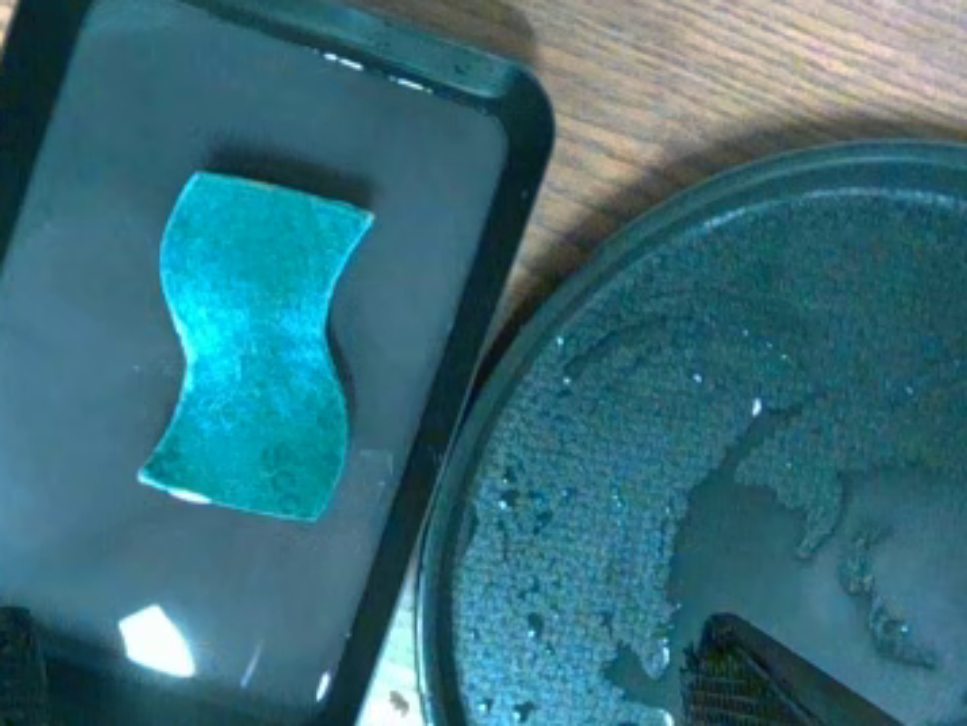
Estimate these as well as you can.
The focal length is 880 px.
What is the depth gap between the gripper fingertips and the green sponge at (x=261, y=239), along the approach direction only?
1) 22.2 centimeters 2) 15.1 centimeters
1) 22.2 centimeters
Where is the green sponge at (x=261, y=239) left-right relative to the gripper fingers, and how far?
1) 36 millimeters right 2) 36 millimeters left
2) 36 millimeters left
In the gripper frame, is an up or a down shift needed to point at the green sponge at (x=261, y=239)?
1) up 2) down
2) down
